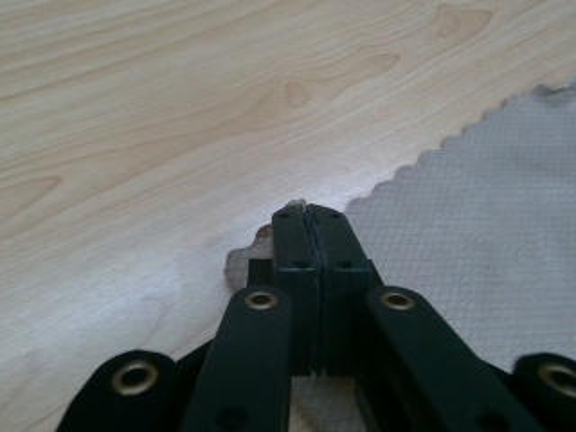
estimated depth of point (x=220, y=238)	142 mm
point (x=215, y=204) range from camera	148 mm
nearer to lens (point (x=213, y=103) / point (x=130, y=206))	Point (x=130, y=206)
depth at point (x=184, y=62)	179 mm
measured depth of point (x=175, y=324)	127 mm
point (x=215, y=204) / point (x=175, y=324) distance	47 mm
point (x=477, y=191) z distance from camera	164 mm
